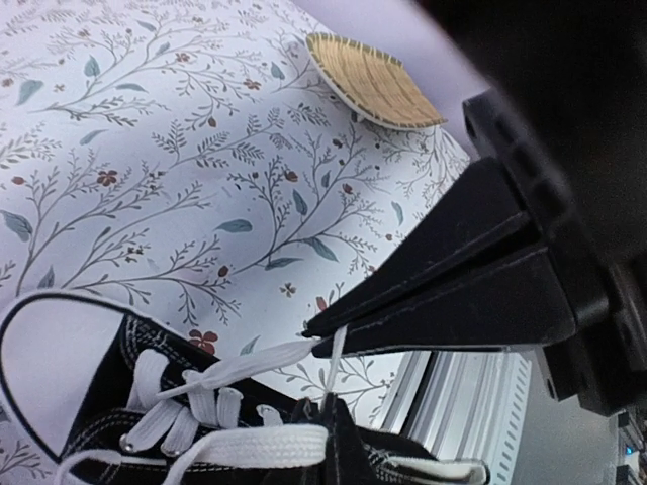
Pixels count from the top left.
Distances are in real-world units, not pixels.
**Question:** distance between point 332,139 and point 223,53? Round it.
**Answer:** 0.15m

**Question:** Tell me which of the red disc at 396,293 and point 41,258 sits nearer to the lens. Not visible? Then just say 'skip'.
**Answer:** skip

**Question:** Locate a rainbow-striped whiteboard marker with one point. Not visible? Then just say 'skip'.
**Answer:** skip

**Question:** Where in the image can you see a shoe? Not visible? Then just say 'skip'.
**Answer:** 152,414

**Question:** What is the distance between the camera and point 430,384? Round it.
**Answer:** 0.25m

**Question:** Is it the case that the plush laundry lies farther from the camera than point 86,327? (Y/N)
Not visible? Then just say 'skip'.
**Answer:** skip

